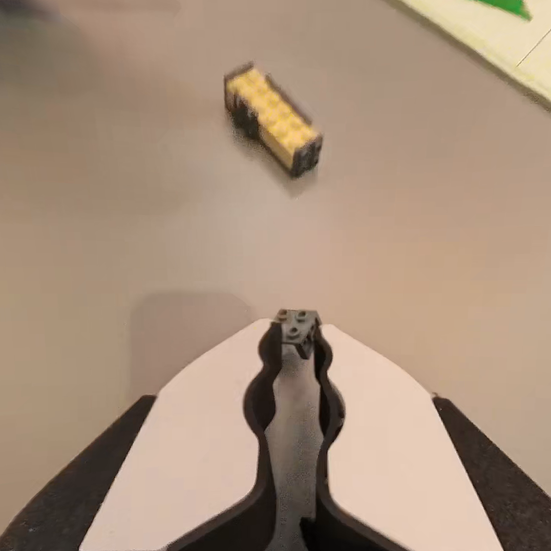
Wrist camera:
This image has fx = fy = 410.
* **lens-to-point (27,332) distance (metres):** 0.162
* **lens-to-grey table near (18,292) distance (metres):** 0.170
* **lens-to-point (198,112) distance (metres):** 0.219
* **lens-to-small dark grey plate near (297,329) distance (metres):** 0.148
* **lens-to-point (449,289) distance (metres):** 0.183
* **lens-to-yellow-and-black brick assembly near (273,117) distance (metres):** 0.201
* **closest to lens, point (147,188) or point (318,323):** point (318,323)
